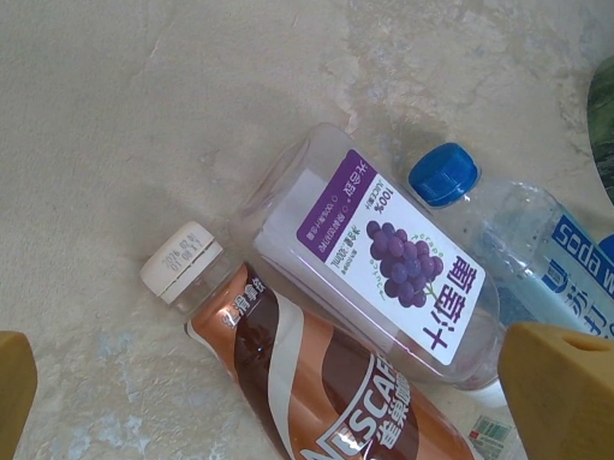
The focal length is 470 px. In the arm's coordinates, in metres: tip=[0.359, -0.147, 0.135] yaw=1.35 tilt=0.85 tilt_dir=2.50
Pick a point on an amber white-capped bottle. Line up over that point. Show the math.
Amber white-capped bottle: at (323, 386)
Where the gripper would land: (141, 332)
Gap right in the image: about 0.056 m
Gap up in the image: about -0.017 m
Image right, in the arm's axes = (cos(yaw), sin(yaw)) = (cos(1.35), sin(1.35)) = (0.219, 0.976)
Image up, in the arm's axes = (-sin(yaw), cos(yaw)) = (-0.976, 0.219)
Move = gap right * image right + gap up * image up = 0.056 * (0.219, 0.976) + (-0.017) * (-0.976, 0.219) = (0.029, 0.051) m
Target = tip + move = (0.359, -0.147) + (0.029, 0.051) = (0.388, -0.096) m
Distance to move = sqrt(0.029^2 + 0.051^2) = 0.059 m
Lined up before moving (within 0.02 m)? 0.059 >= 0.02, so no
